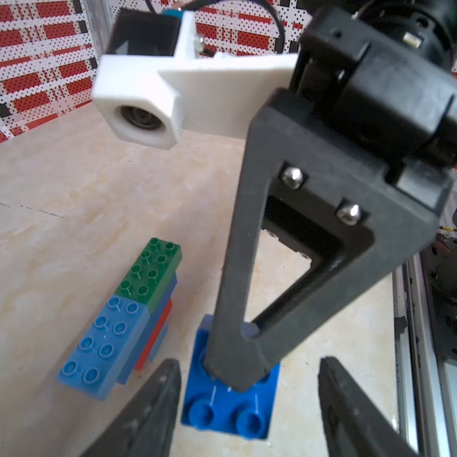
<question>If the picture were reflected across its vertical centre line, is the blue toy brick at pixel (x=123, y=325) then to the right or left of the dark blue square brick at pixel (x=229, y=403)?</question>
<answer>Right.</answer>
<question>With fake shallow focus locked on the nearest part of the scene, which of the blue toy brick at pixel (x=123, y=325) or the dark blue square brick at pixel (x=229, y=403) would look crisper?</question>
<answer>The dark blue square brick.</answer>
<question>If someone denied that the blue toy brick at pixel (x=123, y=325) is nearer the camera than the dark blue square brick at pixel (x=229, y=403), would they be right or wrong?</question>
<answer>Right.</answer>
<question>If the blue toy brick at pixel (x=123, y=325) is tapped gently on its left side as the camera sees it, so it shifts a bit, are the dark blue square brick at pixel (x=229, y=403) and the blue toy brick at pixel (x=123, y=325) closer together or further apart afterwards?</question>
<answer>Closer together.</answer>
